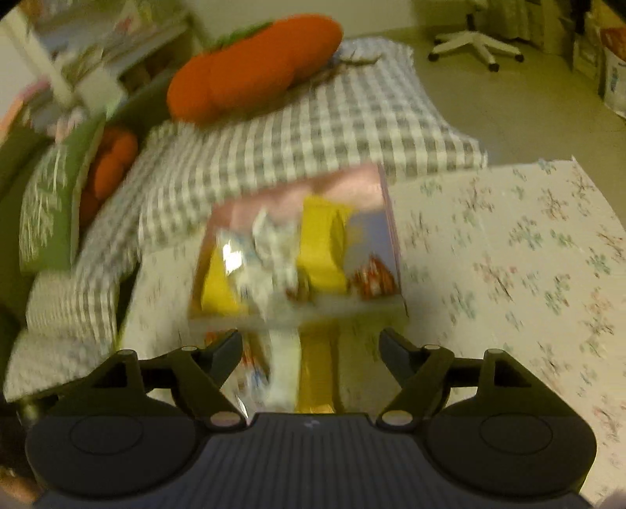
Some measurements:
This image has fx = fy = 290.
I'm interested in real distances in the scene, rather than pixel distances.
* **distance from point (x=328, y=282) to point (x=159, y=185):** 38.4 cm.
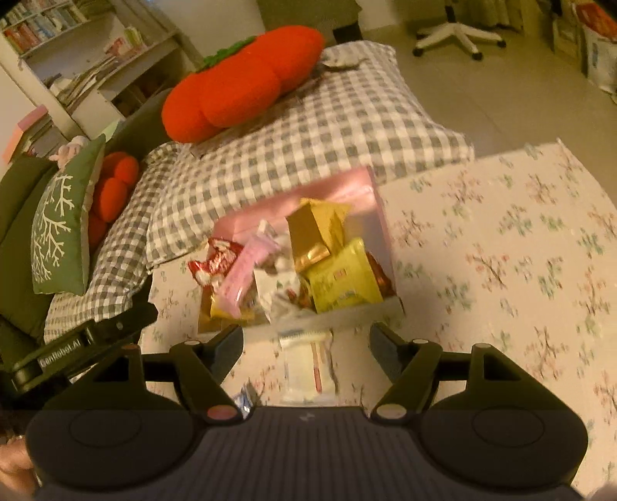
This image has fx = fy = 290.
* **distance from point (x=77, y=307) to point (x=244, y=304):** 47.7 cm.
